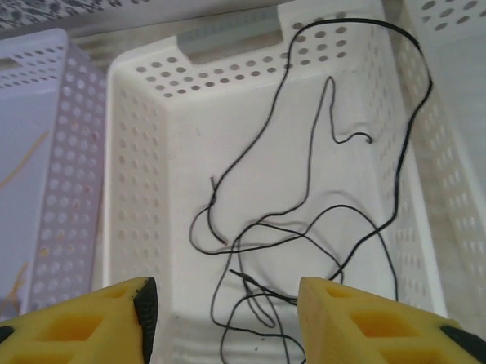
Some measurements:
Which side of the perforated basket at <31, 86> would you tap to send it toward the middle of the picture, left or right? Format: JSON -> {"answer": "left"}
Where, left or right, would the perforated basket at <31, 86> be in a top-bottom flipped copy of the picture? Format: JSON -> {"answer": "left"}
